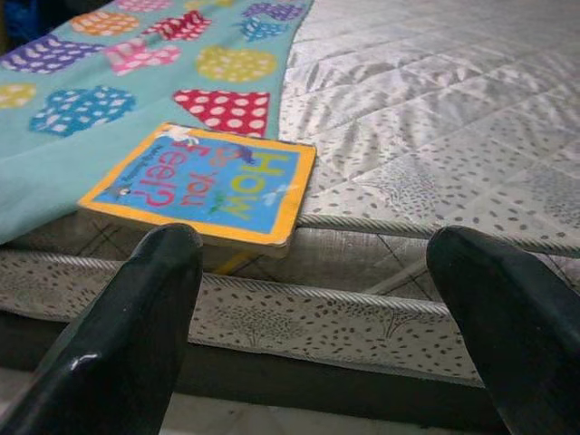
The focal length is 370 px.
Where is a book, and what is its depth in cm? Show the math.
Position in the image: (232, 186)
Opposite edges: (115, 167), (300, 202)
Size in pixels = √((300 - 115)² + (202 - 167)²) = 188 px
True size ≈ 18.8 cm
Depth = focal length × true size / size in pixels = 370 × 18.8 / 188 = 37.0 cm
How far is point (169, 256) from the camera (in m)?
0.08
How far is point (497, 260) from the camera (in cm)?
7.4
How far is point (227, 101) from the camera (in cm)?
49.8
